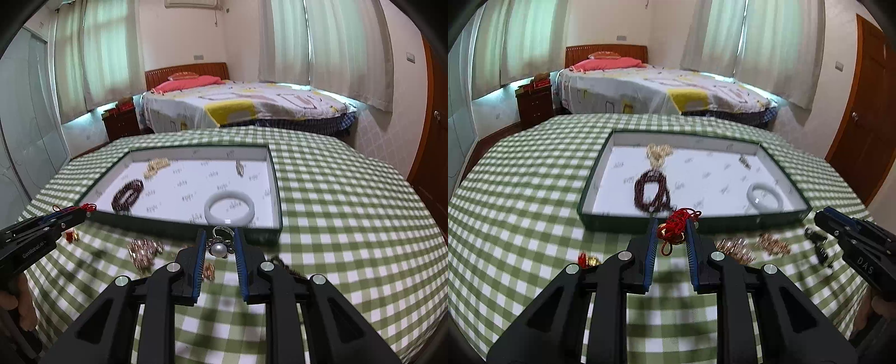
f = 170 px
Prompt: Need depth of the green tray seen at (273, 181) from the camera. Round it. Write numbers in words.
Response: twenty-five centimetres

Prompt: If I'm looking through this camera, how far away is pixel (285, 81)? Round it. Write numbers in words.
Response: one hundred fifty-three centimetres

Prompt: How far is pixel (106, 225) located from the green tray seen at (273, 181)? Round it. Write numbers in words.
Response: twenty-seven centimetres

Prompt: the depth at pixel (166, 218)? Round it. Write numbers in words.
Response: twenty-four centimetres

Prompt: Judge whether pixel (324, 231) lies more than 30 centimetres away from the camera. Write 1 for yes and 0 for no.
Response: 0

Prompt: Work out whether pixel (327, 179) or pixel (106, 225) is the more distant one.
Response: pixel (327, 179)

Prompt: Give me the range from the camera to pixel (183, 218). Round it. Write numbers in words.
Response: twenty-three centimetres

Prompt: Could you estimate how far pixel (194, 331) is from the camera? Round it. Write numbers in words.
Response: twelve centimetres

